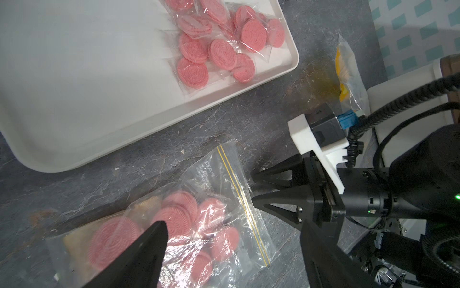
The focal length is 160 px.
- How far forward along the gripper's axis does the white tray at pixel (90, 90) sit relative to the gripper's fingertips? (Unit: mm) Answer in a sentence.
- Only counting the approach direction, the white tray at pixel (90, 90) is forward of the fingertip plane by 124 mm.
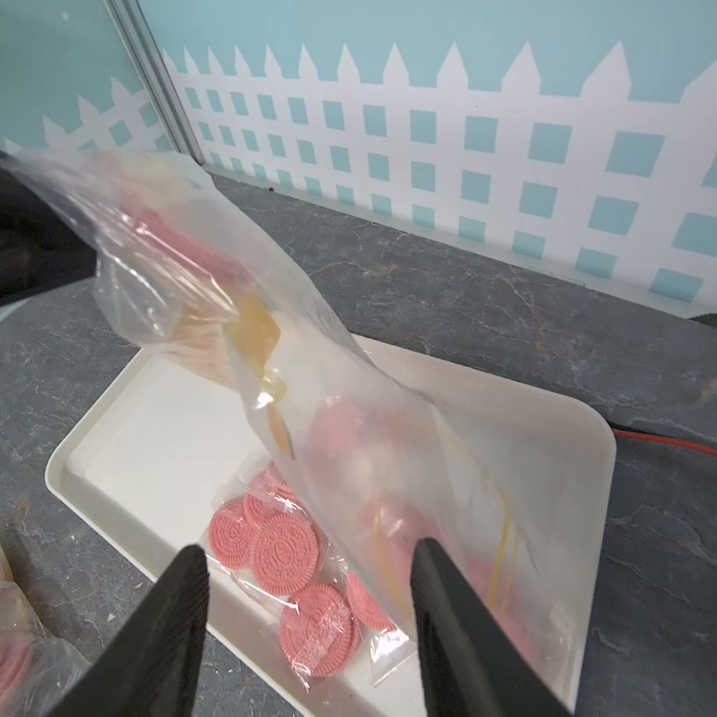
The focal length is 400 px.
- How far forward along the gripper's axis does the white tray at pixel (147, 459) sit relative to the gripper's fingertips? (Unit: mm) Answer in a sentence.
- Only counting the approach direction, the white tray at pixel (147, 459) is forward of the fingertip plane by 214 mm.
